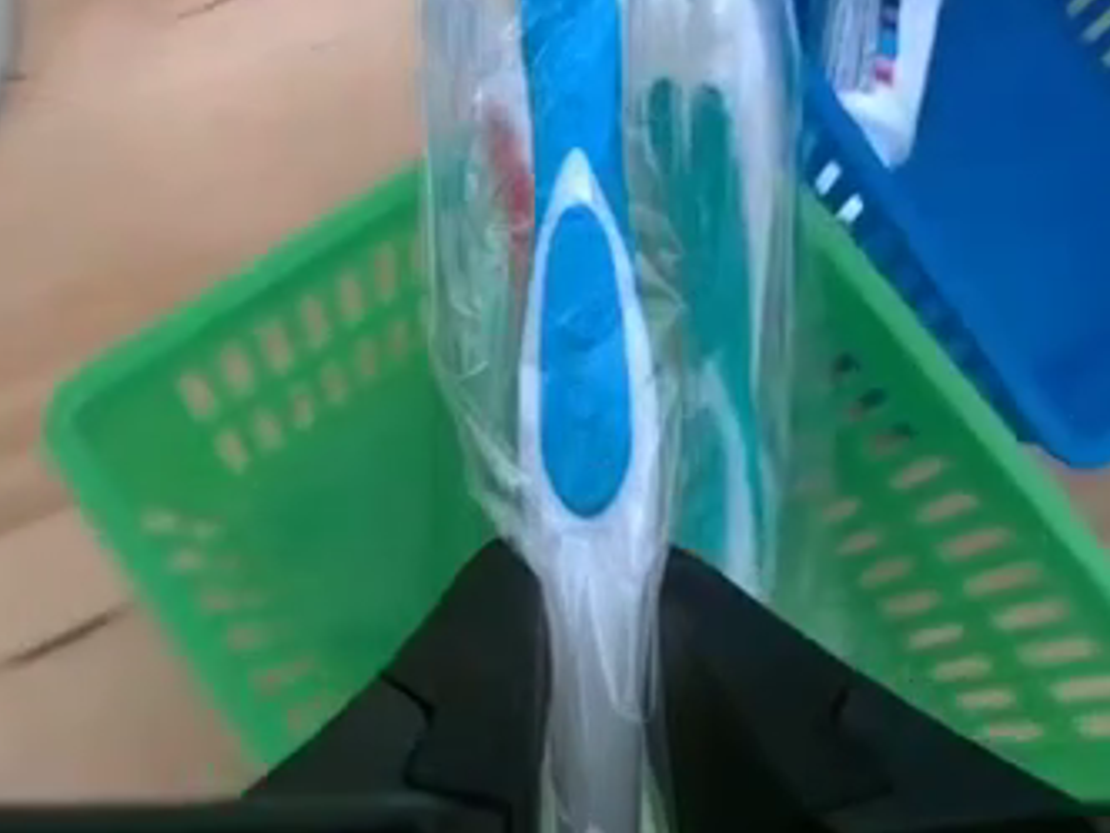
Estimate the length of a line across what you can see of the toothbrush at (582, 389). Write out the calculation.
Physical span ≈ 1.3 cm
Opposite edges: (521, 392), (658, 387)
Span in the image = √((658 - 521)² + (392 - 387)²) = 137 px
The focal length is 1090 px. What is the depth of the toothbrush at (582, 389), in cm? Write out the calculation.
Depth = focal length × physical span / span in the image = 1090 × 1.3 / 137 = 10.3 cm
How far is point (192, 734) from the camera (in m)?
0.190
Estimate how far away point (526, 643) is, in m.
0.082
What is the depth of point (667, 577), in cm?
9.5
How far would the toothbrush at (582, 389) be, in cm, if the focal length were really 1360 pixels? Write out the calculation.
Depth = focal length × physical span / span in the image = 1360 × 1.3 / 137 = 12.9 cm
